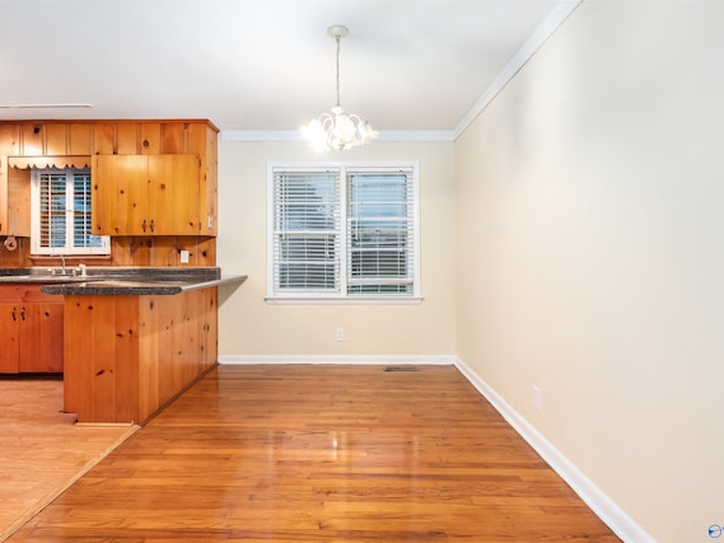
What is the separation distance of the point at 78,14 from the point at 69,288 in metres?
1.62

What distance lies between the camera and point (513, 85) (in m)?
2.96

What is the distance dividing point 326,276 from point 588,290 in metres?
3.07

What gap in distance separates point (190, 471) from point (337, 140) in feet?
6.95

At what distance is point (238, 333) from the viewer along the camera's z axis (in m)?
4.63

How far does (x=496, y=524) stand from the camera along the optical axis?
6.01ft

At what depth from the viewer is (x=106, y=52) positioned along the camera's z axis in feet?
9.34

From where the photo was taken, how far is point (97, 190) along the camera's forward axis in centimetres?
418

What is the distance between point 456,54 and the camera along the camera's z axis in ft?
9.46

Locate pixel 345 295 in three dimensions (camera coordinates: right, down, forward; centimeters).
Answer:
(-18, 26, 466)

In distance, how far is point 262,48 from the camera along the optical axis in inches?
110

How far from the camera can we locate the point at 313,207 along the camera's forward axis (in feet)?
15.4

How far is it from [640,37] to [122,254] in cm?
457

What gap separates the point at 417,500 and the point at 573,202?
1621mm

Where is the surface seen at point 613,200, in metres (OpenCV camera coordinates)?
(1.05, -0.30, 1.81)

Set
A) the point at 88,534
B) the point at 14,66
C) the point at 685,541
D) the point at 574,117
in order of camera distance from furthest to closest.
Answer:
the point at 14,66 → the point at 574,117 → the point at 88,534 → the point at 685,541

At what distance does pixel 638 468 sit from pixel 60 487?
2.59 meters

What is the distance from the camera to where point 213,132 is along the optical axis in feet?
14.7

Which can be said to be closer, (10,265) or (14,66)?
(14,66)

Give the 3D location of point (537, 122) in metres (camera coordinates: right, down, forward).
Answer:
(1.04, -0.89, 2.57)

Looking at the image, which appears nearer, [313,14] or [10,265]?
[313,14]

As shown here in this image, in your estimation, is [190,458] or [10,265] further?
[10,265]

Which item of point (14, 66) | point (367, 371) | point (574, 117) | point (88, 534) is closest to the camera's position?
point (88, 534)
